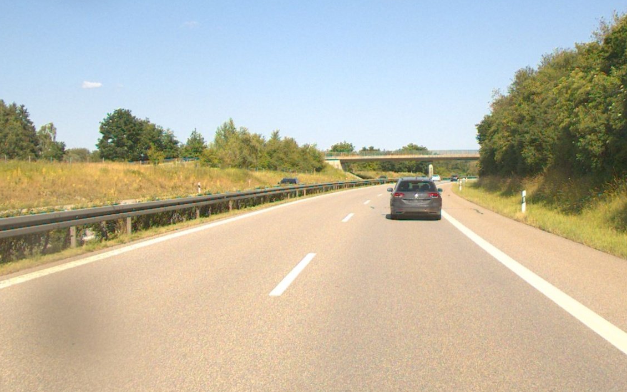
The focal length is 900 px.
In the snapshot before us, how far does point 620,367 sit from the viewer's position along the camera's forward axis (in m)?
7.09

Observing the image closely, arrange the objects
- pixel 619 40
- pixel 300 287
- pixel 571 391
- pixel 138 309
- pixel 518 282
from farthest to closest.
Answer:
pixel 619 40
pixel 518 282
pixel 300 287
pixel 138 309
pixel 571 391

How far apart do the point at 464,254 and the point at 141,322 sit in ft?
30.9

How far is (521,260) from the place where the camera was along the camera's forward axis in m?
16.0

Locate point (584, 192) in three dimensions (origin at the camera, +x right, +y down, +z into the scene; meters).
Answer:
(12.46, -0.13, 40.35)

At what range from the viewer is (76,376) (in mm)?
6866

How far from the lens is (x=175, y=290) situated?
11698 mm

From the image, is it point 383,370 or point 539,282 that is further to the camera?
point 539,282

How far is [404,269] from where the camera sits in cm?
1448

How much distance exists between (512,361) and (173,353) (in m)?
2.82

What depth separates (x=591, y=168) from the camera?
145 feet

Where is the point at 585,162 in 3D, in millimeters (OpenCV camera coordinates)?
(13670, -1598, 44016)

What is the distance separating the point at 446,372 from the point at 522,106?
64018 millimetres

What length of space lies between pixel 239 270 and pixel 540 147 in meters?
47.9

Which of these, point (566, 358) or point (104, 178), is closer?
point (566, 358)

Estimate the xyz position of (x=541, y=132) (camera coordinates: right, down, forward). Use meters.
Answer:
(15.20, -4.00, 58.73)

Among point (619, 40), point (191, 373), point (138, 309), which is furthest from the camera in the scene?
point (619, 40)

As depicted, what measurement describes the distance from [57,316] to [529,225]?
19838 mm

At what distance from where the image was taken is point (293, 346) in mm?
7980

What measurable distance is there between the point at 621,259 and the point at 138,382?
478 inches

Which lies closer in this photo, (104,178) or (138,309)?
(138,309)

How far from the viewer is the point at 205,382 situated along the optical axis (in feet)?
22.2

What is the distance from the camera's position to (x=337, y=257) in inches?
647
